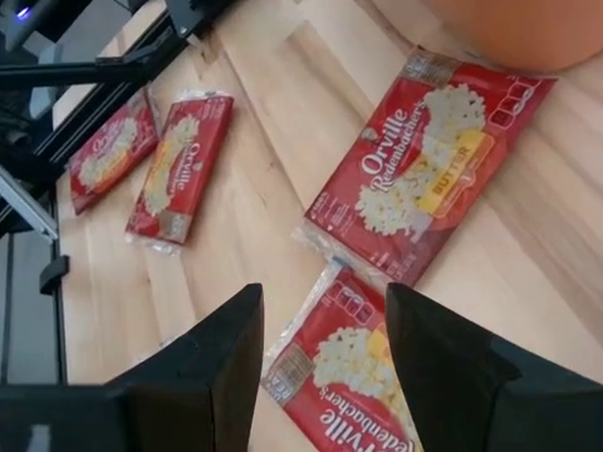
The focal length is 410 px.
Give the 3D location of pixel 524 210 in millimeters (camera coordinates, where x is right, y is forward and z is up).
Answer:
(135, 250, 9)

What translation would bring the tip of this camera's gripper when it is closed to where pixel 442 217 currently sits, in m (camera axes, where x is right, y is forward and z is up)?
(0.083, 0.154, 0.024)

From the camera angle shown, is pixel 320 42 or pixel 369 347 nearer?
pixel 369 347

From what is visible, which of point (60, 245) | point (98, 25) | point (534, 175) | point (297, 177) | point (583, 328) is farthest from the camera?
point (98, 25)

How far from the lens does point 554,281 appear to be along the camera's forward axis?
23.0 cm

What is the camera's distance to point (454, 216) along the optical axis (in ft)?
0.855

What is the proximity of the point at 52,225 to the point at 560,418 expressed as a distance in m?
0.622

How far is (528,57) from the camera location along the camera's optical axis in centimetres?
24.8

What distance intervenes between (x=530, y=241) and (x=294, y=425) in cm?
19.5

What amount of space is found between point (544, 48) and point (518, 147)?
58 millimetres

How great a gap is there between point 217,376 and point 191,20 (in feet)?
1.717

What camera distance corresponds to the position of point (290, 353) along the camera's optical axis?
0.291 meters

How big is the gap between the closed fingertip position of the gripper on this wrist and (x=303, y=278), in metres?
0.209

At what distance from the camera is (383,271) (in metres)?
0.275

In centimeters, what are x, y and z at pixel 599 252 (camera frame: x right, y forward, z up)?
(16.2, 22.3, -1.5)

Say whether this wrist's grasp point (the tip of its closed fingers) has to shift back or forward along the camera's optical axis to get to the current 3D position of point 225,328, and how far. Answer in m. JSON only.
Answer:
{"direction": "back", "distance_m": 0.032}

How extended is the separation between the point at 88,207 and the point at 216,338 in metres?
0.517

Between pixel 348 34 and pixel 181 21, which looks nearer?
pixel 348 34

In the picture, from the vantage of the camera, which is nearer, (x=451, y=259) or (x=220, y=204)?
(x=451, y=259)

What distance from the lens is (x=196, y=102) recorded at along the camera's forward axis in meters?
0.442

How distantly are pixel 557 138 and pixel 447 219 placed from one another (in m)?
0.081

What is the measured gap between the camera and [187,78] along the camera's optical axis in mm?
497

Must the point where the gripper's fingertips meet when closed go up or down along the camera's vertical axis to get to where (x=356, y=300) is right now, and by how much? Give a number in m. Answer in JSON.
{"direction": "down", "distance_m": 0.032}

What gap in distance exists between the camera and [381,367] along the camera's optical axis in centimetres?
25.2

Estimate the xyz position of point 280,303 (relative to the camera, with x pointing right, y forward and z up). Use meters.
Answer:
(-0.017, 0.320, -0.061)

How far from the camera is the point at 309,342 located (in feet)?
0.939

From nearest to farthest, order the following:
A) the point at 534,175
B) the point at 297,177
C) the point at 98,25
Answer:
1. the point at 534,175
2. the point at 297,177
3. the point at 98,25
